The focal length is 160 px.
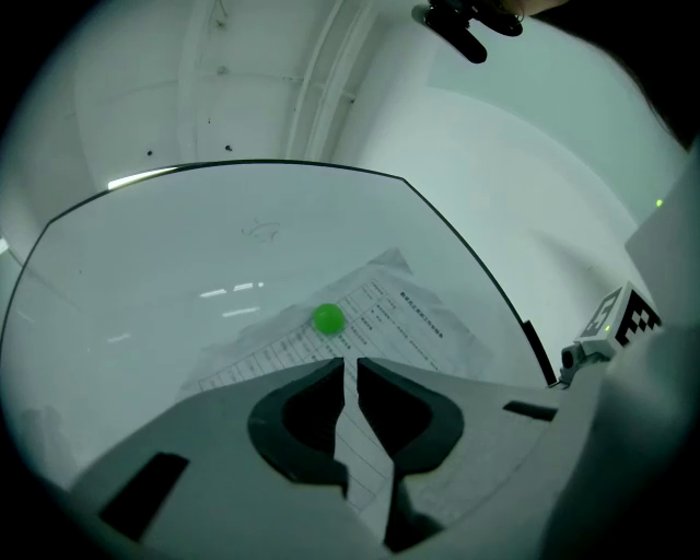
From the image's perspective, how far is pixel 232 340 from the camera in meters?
0.122

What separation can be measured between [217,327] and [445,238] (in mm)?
436

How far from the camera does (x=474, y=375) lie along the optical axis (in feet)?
0.549

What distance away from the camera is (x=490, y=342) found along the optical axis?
0.687 ft

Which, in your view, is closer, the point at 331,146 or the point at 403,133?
the point at 403,133

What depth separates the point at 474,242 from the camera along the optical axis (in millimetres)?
782

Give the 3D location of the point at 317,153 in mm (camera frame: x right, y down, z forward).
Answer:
(-378, -1441, 1622)

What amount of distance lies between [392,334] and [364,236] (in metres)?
0.156

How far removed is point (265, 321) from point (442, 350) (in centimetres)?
20.2

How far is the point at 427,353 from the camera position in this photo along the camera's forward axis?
0.170 m

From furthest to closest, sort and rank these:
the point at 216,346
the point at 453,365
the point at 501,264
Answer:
1. the point at 501,264
2. the point at 453,365
3. the point at 216,346

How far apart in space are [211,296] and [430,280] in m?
0.288

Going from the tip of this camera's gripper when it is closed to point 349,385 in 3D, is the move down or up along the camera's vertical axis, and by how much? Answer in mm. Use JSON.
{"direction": "down", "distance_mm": 42}

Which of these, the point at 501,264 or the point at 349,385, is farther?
the point at 501,264

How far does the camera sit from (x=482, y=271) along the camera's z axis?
12.95 inches

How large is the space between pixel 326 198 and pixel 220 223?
0.189 metres

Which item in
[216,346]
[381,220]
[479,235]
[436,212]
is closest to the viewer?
[216,346]

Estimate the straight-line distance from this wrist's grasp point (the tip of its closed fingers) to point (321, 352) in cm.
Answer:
5.0

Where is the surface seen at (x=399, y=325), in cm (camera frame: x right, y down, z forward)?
(5.7, 5.5, 18.4)

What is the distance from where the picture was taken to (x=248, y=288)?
156 mm

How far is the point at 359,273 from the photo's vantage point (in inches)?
8.31

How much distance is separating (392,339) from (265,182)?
348 mm

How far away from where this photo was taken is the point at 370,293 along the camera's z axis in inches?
7.79

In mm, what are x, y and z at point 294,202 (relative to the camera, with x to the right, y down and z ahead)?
(-95, -129, 260)

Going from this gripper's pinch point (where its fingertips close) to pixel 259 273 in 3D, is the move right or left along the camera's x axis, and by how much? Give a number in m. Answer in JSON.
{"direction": "left", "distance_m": 0.108}

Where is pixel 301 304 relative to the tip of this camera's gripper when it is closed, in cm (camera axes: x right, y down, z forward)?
(-5.8, -2.6, 5.4)

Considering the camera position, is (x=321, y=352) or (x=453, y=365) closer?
(x=321, y=352)
